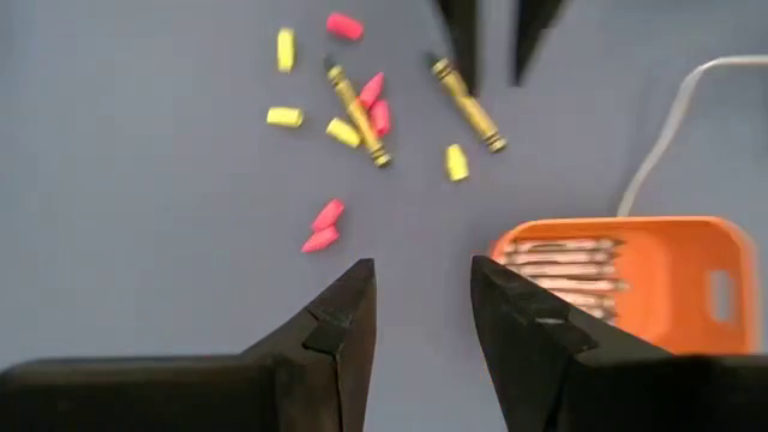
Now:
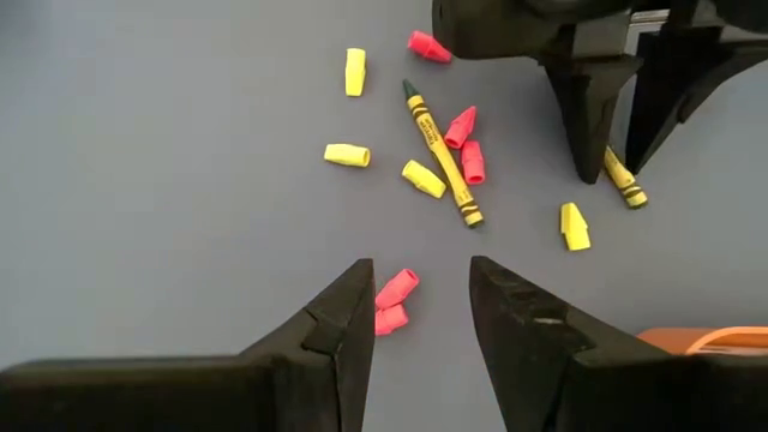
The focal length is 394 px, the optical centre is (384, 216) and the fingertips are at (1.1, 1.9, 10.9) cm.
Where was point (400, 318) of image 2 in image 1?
[331, 235]
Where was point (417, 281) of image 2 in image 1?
[342, 207]
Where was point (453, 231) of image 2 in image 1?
[368, 172]
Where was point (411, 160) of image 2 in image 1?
[333, 118]
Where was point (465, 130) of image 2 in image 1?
[374, 92]
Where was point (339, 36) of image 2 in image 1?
[269, 23]
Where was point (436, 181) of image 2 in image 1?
[353, 134]
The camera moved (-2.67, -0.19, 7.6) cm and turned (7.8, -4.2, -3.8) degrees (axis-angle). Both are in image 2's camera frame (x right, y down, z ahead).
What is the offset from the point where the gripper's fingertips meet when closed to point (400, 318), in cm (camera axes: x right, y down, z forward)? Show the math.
Same point in image 1: (331, 235)
Lens distortion: small
With the camera's turn undone = (331, 235) rotated by (-7.8, 4.2, 3.8) degrees = (357, 286)
Shift in x = 357 - 400 = -43 px
Pixels from centre = 357 - 384 = -27 px
Depth = (focal length · move right - pixels from centre · move ahead) / shift = (394 · (-2.67) - (-27) · 7.6) / (-43) = (-1051.98 - (-205.2)) / (-43) = -846.78 / (-43) = 19.7 cm
Right of the camera = (x - centre x) · depth / focal length = (400 - 384) · 19.7 / 394 = 0.8 cm
Down from the camera = (y - centre y) · depth / focal length = (318 - 216) · 19.7 / 394 = 5.1 cm
Offset = (right, down, depth) - fingertips = (0.8, 5.1, 19.7) - (1.1, 1.9, 10.9) = (-0.3, 3.2, 8.8) cm
Is that point where the fingertips would close? no
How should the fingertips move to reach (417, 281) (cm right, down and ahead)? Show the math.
Same point in image 1: (342, 207)
Lens distortion: small
With the camera's turn undone = (342, 207) rotated by (-7.8, 4.2, 3.8) degrees = (370, 259)
Shift in x = 370 - 417 = -47 px
Pixels from centre = 370 - 384 = -14 px
Depth = (focal length · move right - pixels from centre · move ahead) / shift = (394 · (-2.67) - (-14) · 7.6) / (-47) = (-1051.98 - (-106.4)) / (-47) = -945.58 / (-47) = 20.1 cm
Right of the camera = (x - centre x) · depth / focal length = (417 - 384) · 20.1 / 394 = 1.7 cm
Down from the camera = (y - centre y) · depth / focal length = (281 - 216) · 20.1 / 394 = 3.3 cm
Offset = (right, down, depth) - fingertips = (1.7, 3.3, 20.1) - (1.1, 1.9, 10.9) = (0.6, 1.4, 9.2) cm
Is that point where the fingertips would close? no
